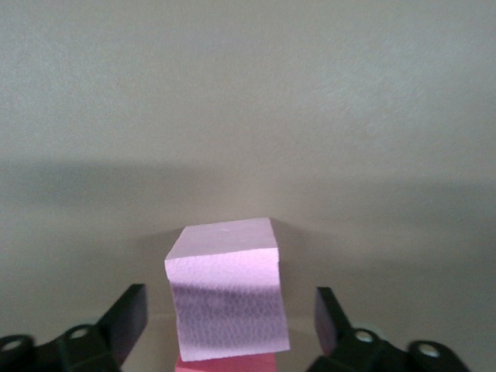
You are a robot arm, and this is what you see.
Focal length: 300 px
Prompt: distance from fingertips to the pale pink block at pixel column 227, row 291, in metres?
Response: 0.03 m away.

